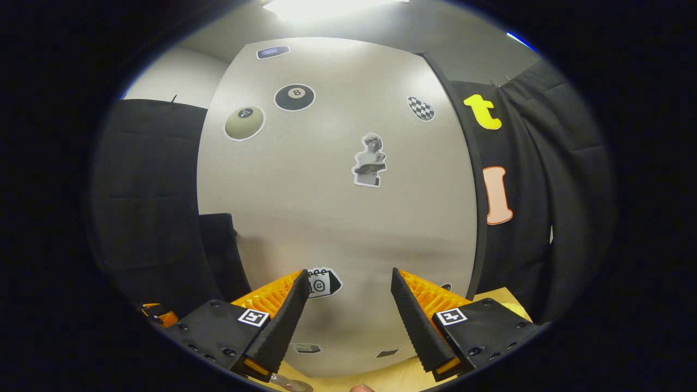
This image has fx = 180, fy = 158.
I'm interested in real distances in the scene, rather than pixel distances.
| distance from the point at (222,140) to the point at (256,314) | 164 millimeters |
| distance from the point at (238,307) to the point at (249,299) | 21 millimeters |
| distance from the point at (294,149) to the point at (290,155) | 8 millimeters |
| the point at (222,140) z-depth | 126 millimeters |
